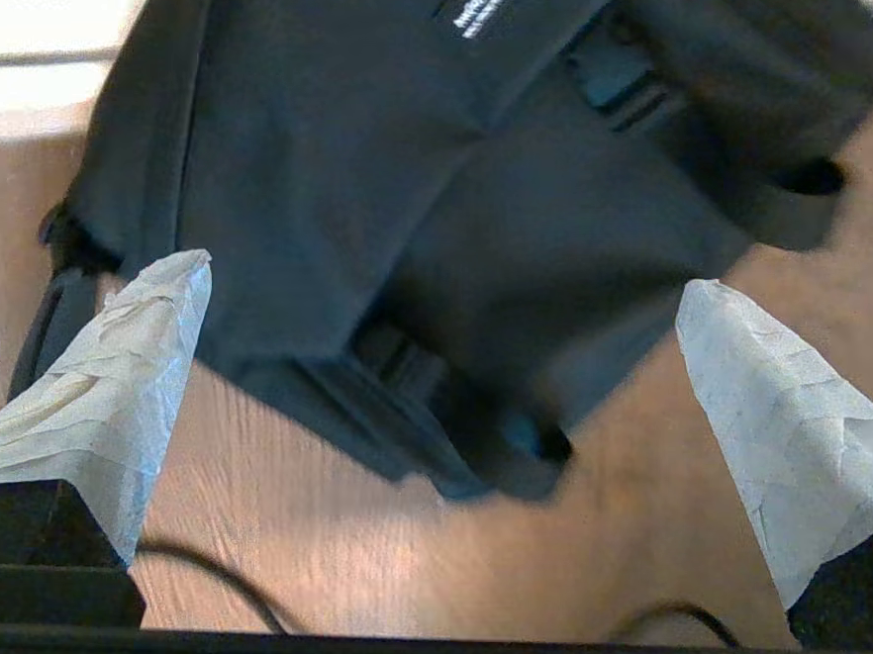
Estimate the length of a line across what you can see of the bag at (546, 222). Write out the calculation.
True size ≈ 37.0 cm
Edges: (47, 222), (829, 222)
Apparent size = 829 - 47 = 782 px
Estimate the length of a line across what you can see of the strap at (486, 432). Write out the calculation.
True size ≈ 12.3 cm
Edges: (352, 351), (559, 477)
Apparent size = √((559 - 352)² + (477 - 351)²) = 242 px
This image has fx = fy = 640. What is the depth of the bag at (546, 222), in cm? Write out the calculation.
Depth = focal length × true size / apparent size = 640 × 37.0 / 782 = 30.3 cm
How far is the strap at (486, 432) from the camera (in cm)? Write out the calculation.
Depth = focal length × true size / apparent size = 640 × 12.3 / 242 = 32.5 cm
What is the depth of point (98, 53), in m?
0.316
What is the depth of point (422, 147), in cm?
29.4
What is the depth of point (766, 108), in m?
0.272
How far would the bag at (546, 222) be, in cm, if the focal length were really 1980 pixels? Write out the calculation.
Depth = focal length × true size / apparent size = 1980 × 37.0 / 782 = 93.7 cm
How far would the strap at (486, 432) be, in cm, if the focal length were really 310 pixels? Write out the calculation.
Depth = focal length × true size / apparent size = 310 × 12.3 / 242 = 15.8 cm
